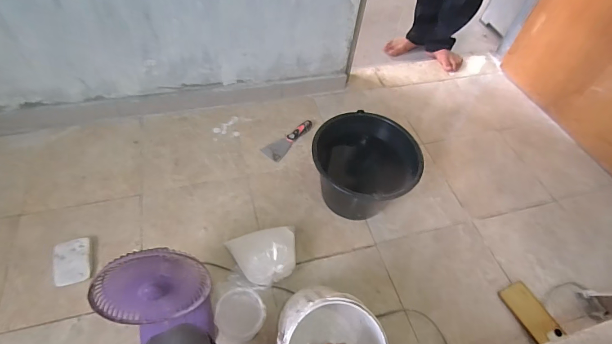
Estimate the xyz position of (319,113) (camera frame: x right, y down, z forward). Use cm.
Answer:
(4.8, -20.4, 118.0)

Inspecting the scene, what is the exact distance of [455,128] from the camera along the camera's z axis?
120.1 cm

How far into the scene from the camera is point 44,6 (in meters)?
0.764

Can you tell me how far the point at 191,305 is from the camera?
673mm

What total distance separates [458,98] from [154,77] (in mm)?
1070

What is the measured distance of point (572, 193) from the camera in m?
1.050

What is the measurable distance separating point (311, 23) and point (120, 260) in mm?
811

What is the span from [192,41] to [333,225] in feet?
2.141

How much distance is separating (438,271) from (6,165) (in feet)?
3.819

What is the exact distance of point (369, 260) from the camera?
2.911 feet

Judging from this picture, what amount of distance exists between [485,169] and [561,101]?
405 mm

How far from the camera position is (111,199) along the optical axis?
893 mm

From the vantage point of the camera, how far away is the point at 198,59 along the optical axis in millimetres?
994

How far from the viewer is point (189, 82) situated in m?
1.036

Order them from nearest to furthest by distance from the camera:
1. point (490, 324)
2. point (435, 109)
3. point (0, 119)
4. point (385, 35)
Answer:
1. point (490, 324)
2. point (0, 119)
3. point (435, 109)
4. point (385, 35)

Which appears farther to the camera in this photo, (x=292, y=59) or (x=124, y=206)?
(x=292, y=59)

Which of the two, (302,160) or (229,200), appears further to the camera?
(302,160)

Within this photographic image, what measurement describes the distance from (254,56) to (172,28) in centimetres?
24.6

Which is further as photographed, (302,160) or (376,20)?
(376,20)

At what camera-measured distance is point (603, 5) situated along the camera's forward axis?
102.1cm

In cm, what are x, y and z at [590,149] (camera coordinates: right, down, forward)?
(92.4, -7.3, 112.9)

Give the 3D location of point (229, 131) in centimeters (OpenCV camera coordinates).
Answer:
(-24.5, -13.0, 107.8)

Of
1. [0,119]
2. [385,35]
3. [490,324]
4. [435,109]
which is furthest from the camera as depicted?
[385,35]
